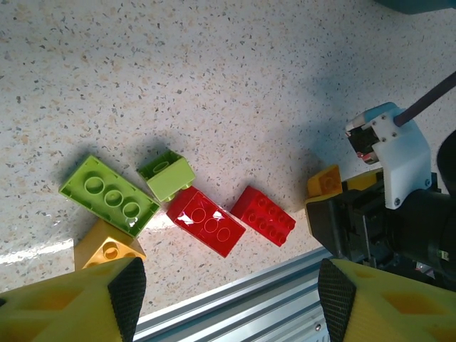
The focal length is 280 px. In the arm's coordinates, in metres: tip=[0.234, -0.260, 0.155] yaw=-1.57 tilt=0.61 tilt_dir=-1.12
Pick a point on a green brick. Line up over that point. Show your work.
Green brick: pixel (94, 187)
Where the gripper would land: (137, 183)
Gap right in the image ≈ -0.029 m
Gap up in the image ≈ 0.001 m
Image right, in the arm's axes = (cos(yaw), sin(yaw)) = (cos(-1.57), sin(-1.57)) = (0.001, -1.000)
Image up, in the arm's axes = (-sin(yaw), cos(yaw)) = (1.000, 0.001)
Move = gap right × image right + gap up × image up = -0.029 × (0.001, -1.000) + 0.001 × (1.000, 0.001) = (0.001, 0.029) m
New position = tip + move = (0.234, -0.260) + (0.001, 0.029) = (0.235, -0.231) m
Distance to move = √(0.001² + 0.029²) = 0.029 m
Already lined up (within 0.02 m)? 0.029 ≥ 0.02, so no
